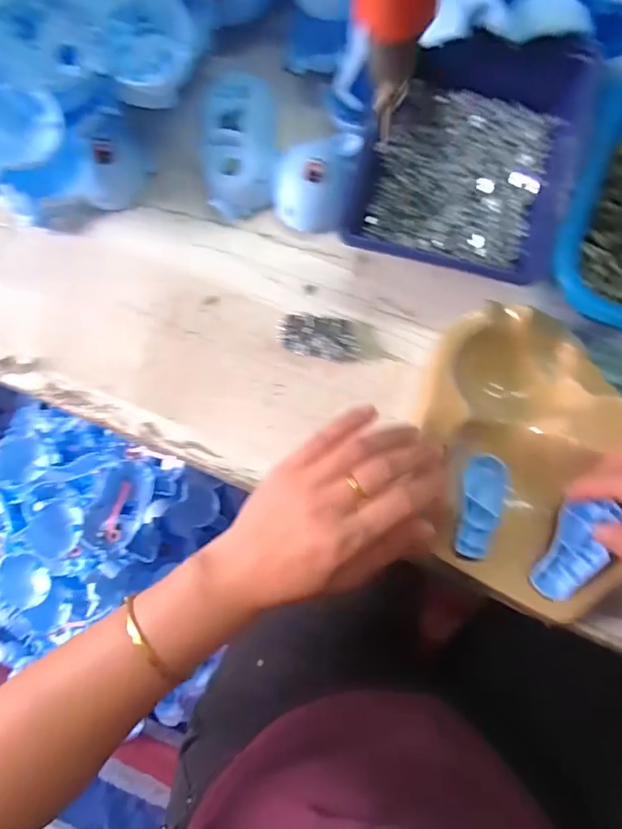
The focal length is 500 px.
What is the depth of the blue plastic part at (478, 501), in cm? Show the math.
Endpoints: (488, 454), (477, 561)
Physical size ≈ 7.0 cm
Size in pixels = √((488 - 477)² + (561 - 454)²) = 108 px
Depth = focal length × physical size / size in pixels = 500 × 7.0 / 108 = 32.4 cm
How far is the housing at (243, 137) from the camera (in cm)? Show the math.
Endpoints: (234, 71), (234, 221)
Physical size ≈ 12.3 cm
Size in pixels = 221 - 71 = 150 px
Depth = focal length × physical size / size in pixels = 500 × 12.3 / 150 = 41.0 cm
